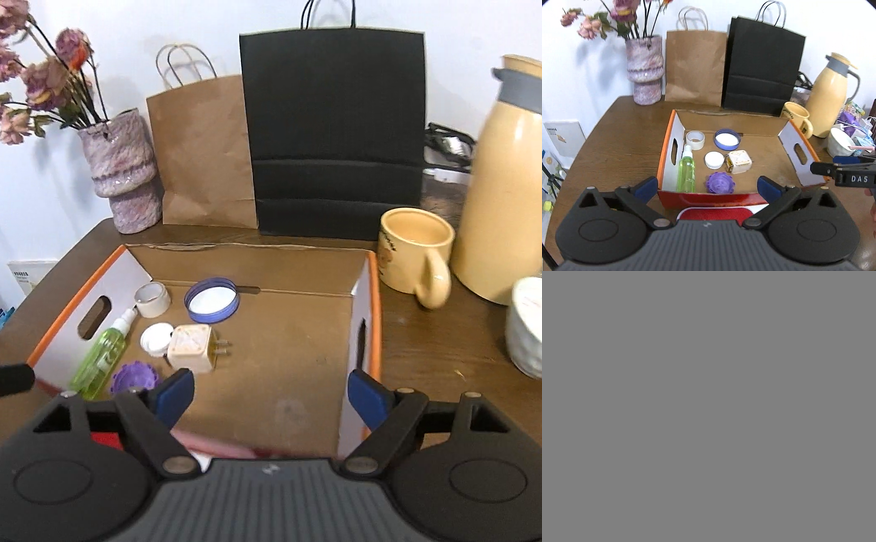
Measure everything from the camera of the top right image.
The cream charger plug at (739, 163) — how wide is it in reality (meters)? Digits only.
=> 0.052
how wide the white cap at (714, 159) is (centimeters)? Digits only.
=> 4.2
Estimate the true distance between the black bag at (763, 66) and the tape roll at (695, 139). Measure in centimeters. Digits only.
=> 32.3
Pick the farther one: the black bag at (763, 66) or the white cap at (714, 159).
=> black bag
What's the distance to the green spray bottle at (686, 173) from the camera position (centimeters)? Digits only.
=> 28.5
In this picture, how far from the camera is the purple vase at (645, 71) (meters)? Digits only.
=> 0.428
